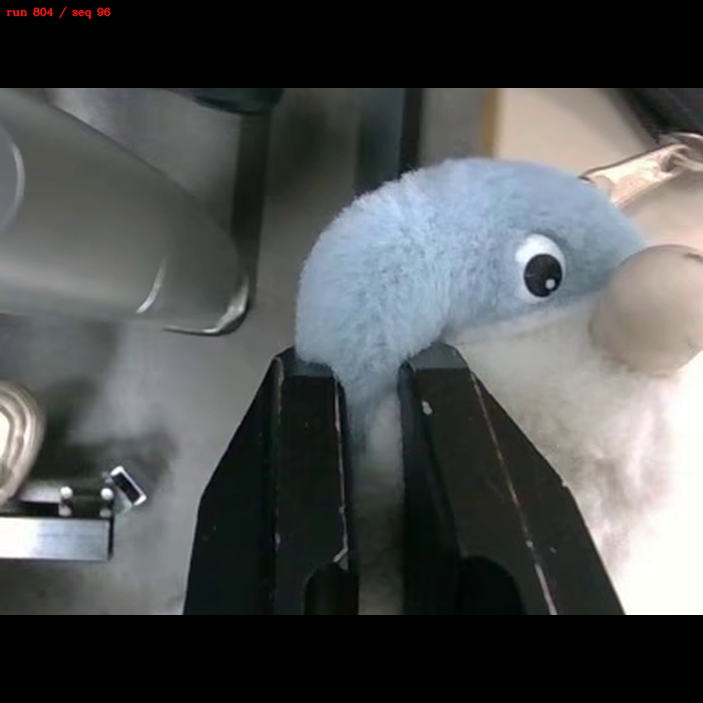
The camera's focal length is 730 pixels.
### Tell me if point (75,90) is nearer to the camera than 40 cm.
nope

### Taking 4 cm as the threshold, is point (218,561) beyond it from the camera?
yep

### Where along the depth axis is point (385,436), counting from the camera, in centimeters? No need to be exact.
9 cm

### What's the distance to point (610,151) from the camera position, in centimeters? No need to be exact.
17 cm

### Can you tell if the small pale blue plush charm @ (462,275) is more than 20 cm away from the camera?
nope

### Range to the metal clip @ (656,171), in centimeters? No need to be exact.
15 cm

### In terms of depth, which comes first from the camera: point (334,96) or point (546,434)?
point (546,434)

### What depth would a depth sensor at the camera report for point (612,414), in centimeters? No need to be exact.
10 cm

